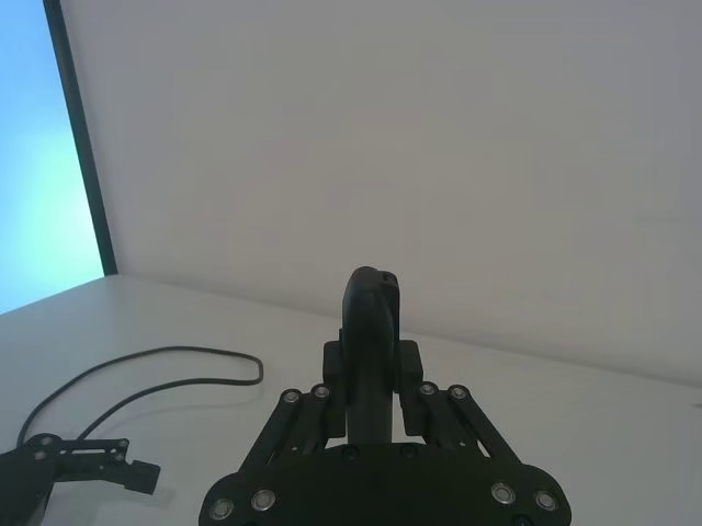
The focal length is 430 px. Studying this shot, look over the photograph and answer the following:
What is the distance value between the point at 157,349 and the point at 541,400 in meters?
0.443

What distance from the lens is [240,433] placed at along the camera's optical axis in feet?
1.286

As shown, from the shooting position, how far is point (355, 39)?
1.607 ft

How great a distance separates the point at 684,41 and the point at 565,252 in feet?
0.703

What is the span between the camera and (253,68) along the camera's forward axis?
0.555m

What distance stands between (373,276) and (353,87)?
41.0 centimetres

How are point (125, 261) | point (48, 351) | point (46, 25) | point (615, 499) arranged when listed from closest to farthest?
point (615, 499) → point (48, 351) → point (46, 25) → point (125, 261)

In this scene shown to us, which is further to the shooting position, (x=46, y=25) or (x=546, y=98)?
(x=46, y=25)

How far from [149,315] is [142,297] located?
73 mm

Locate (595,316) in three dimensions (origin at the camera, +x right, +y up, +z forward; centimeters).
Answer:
(27.2, -6.0, 48.0)

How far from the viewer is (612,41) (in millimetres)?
394

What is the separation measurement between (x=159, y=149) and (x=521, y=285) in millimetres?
560

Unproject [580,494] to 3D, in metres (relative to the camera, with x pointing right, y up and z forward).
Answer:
(0.172, -0.175, 0.321)

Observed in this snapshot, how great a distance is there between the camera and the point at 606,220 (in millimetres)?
444

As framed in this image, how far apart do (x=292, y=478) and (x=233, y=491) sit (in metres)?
0.014

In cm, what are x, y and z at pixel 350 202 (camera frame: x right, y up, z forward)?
(-0.1, 7.8, 56.0)

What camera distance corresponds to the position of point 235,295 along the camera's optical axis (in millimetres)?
698

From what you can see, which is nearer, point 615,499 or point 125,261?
point 615,499

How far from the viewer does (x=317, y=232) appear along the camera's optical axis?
0.596 m

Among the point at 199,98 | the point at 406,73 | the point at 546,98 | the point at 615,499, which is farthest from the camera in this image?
the point at 199,98

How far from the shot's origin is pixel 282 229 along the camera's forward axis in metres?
0.619

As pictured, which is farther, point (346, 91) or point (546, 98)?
point (346, 91)

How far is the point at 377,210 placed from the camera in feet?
1.799
